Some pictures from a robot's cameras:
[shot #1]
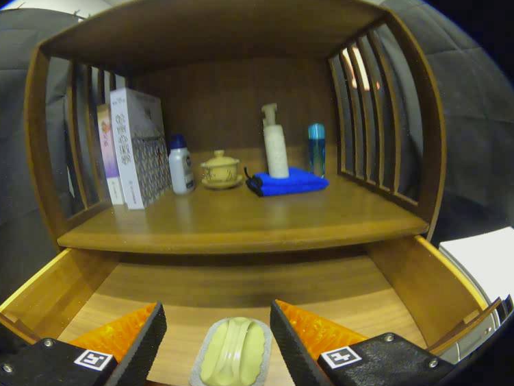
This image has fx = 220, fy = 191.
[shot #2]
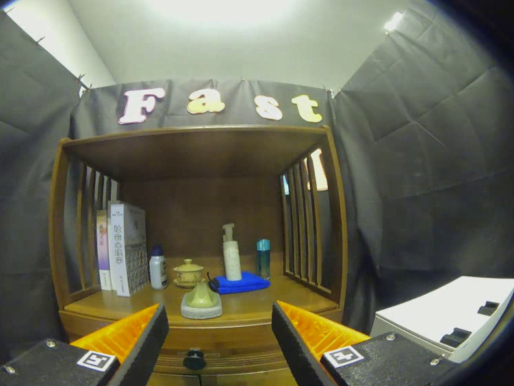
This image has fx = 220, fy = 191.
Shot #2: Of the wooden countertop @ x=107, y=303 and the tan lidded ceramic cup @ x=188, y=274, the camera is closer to the wooden countertop.
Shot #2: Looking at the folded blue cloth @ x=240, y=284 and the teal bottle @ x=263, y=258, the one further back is the teal bottle.
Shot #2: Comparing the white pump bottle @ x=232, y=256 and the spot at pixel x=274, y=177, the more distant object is the spot at pixel x=274, y=177.
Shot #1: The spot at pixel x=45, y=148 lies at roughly 0.210 metres from the camera.
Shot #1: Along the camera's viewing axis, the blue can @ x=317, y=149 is 0.463 metres out.
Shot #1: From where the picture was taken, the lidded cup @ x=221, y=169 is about 0.434 metres away.
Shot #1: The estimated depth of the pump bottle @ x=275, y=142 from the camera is 0.465 metres.
